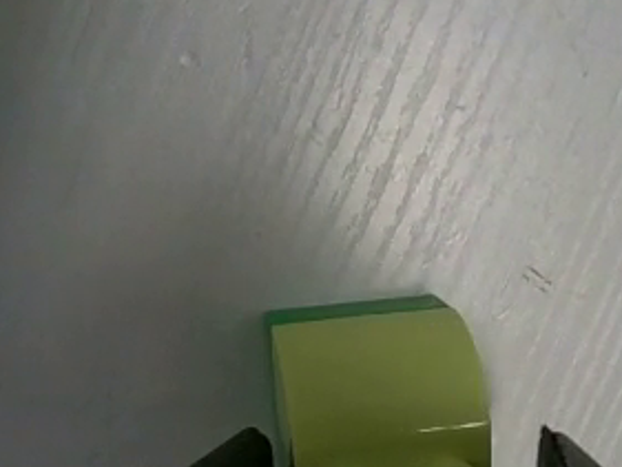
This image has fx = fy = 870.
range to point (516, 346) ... 163 millimetres.
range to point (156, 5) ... 144 millimetres.
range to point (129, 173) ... 147 millimetres.
